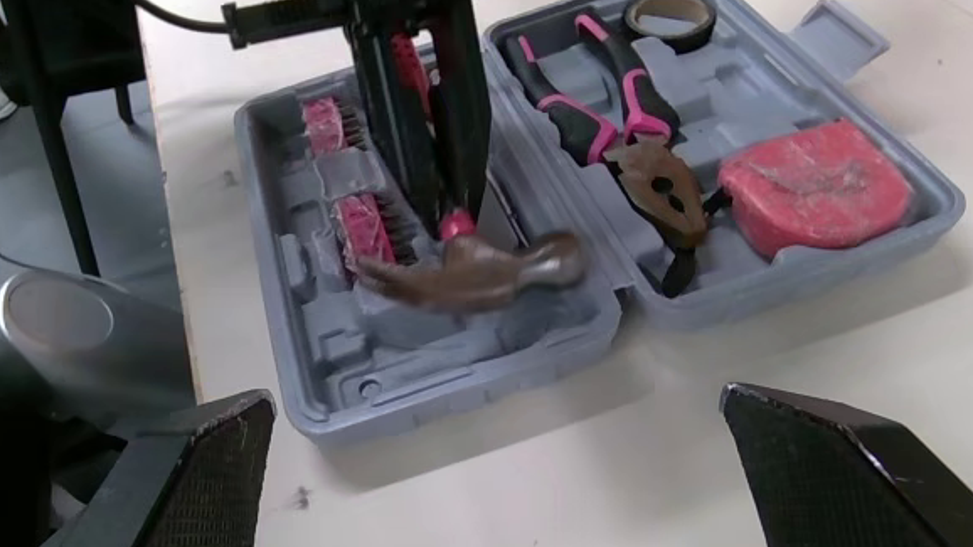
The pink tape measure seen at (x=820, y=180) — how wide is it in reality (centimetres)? 5.9 cm.
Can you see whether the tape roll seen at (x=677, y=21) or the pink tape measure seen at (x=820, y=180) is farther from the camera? The tape roll.
